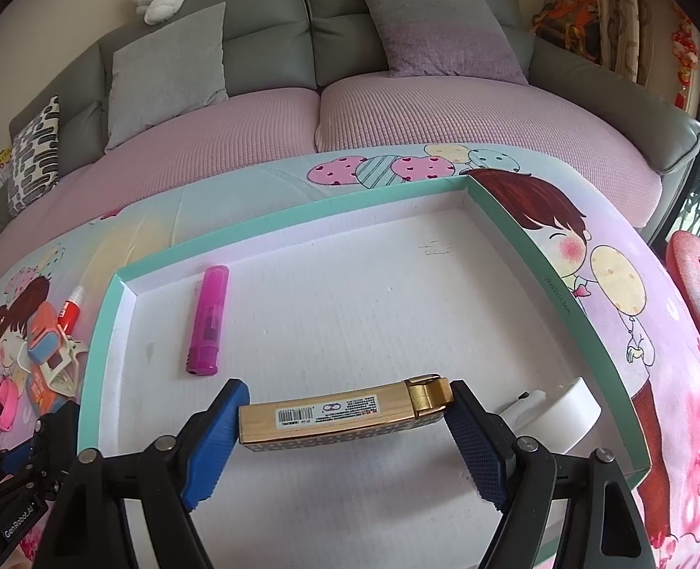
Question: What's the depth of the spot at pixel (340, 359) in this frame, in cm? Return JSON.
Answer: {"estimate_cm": 15.4}

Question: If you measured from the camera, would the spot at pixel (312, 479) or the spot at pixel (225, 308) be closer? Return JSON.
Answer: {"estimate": "spot at pixel (312, 479)"}

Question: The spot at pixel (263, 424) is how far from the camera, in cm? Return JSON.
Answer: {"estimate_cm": 9.5}

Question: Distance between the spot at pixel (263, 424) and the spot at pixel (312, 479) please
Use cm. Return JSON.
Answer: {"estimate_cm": 4.8}

